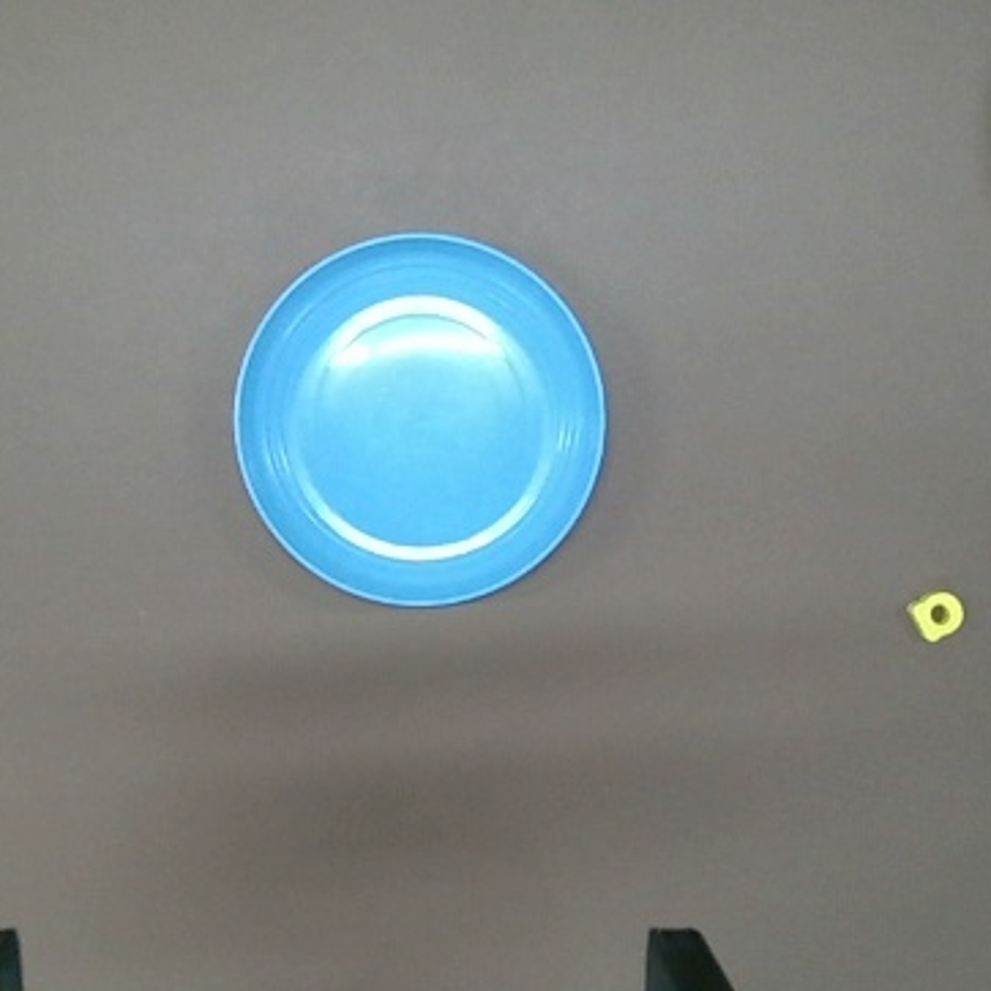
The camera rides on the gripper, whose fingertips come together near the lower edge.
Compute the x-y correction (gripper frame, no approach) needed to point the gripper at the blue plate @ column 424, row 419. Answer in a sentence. It's 0.8 inches right and 3.9 inches up.
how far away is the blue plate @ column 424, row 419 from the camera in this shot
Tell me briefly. Close to 22.9 inches.
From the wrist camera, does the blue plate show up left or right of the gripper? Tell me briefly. Right.
